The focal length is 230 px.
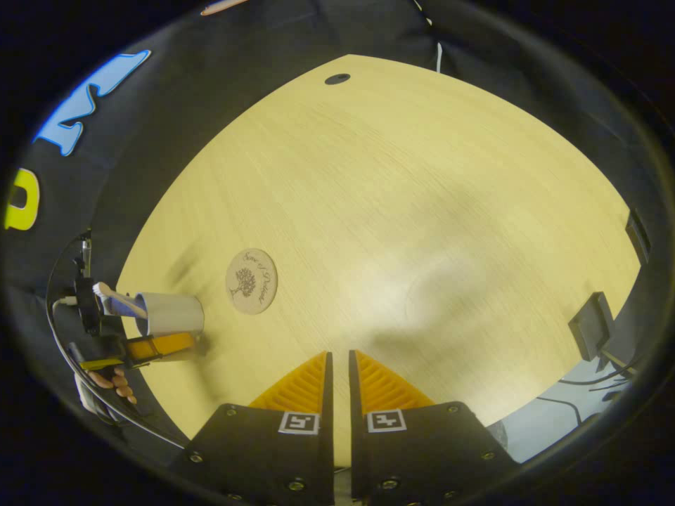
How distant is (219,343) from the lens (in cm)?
30.0

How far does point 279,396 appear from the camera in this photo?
0.086 meters

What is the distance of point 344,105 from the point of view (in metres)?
0.320

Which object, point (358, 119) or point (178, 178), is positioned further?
point (178, 178)

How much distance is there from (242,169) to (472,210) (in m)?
0.367

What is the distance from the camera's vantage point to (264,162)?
0.349 meters

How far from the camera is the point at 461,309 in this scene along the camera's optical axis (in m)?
0.194

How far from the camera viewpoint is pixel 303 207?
292 mm

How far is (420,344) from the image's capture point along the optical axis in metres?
0.200

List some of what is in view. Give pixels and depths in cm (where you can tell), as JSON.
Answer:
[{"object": "coaster", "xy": [251, 280], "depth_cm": 29.3}, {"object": "black cloth wall", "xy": [171, 105]}, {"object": "cup", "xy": [174, 313], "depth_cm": 27.1}]

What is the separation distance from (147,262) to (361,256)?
582 mm

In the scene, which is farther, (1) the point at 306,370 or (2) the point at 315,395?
(1) the point at 306,370

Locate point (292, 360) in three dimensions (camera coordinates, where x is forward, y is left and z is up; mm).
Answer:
(247, 55, -146)

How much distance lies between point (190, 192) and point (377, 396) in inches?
21.49

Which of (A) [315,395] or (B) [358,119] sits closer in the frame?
(A) [315,395]

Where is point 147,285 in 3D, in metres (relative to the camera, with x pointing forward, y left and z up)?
(0.449, 0.499, -0.081)

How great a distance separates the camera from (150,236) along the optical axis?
0.489m

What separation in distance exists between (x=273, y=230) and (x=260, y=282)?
0.080 m
